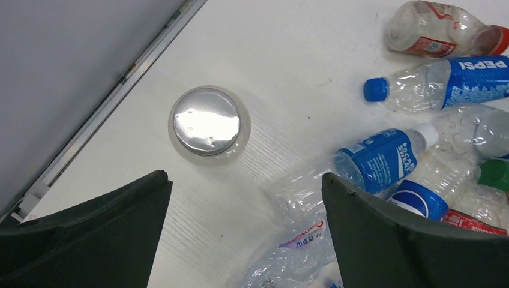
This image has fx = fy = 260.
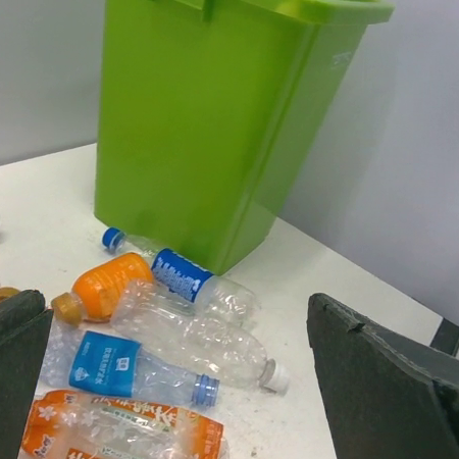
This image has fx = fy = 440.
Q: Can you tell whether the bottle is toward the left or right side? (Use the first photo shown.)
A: right
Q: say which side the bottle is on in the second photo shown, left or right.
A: left
